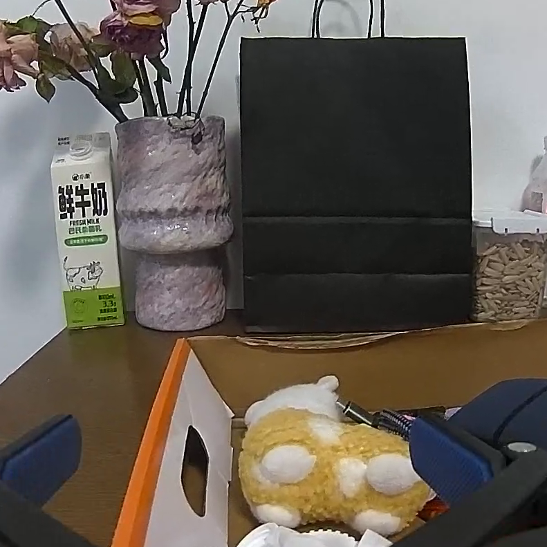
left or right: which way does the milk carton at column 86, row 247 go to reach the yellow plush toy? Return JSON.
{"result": "right"}
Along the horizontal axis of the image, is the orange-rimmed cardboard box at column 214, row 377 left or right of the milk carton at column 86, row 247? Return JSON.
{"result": "right"}
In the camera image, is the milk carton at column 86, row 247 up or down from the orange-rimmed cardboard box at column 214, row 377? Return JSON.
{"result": "up"}
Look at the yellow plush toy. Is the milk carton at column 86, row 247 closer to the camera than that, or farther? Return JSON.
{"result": "farther"}
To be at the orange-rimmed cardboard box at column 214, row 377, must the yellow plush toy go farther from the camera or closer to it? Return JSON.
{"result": "farther"}
